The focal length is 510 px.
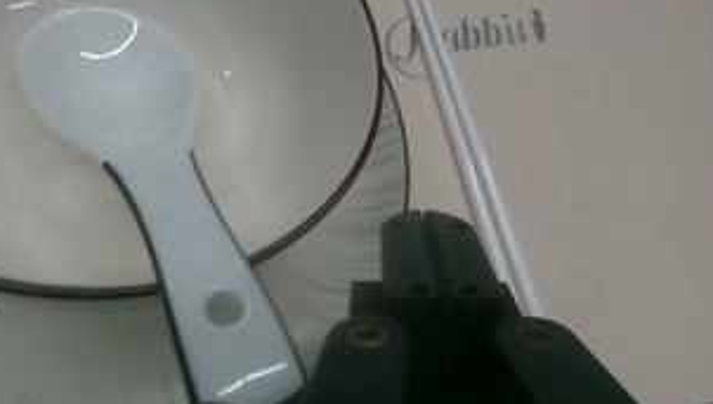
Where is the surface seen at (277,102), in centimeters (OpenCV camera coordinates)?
(-2.7, -3.3, 17.5)

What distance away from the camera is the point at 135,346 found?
12.9 centimetres

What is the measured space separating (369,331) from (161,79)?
0.123 m

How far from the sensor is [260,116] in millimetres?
176

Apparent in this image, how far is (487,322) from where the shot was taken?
3.05 inches

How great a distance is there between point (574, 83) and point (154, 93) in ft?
0.659

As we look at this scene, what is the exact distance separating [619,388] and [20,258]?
13.2 cm

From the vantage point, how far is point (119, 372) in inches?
5.10

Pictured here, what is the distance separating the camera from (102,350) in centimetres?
12.7

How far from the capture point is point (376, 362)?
65 mm

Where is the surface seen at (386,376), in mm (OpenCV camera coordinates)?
(4, 22, 62)

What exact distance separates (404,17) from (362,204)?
99 mm

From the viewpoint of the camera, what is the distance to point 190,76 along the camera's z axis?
0.164 m

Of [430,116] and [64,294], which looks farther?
[430,116]

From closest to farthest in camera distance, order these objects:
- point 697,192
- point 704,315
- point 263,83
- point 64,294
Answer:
point 64,294, point 263,83, point 704,315, point 697,192

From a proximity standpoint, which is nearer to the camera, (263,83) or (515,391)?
(515,391)

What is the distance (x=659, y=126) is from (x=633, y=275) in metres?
0.095

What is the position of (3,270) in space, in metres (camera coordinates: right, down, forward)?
(-0.085, 0.017, 0.124)

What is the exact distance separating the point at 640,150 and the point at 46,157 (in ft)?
0.856

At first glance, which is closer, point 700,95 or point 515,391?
point 515,391

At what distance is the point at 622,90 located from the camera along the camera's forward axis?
0.887ft

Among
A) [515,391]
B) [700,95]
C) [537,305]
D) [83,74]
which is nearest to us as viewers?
[515,391]

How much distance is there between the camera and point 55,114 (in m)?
0.141
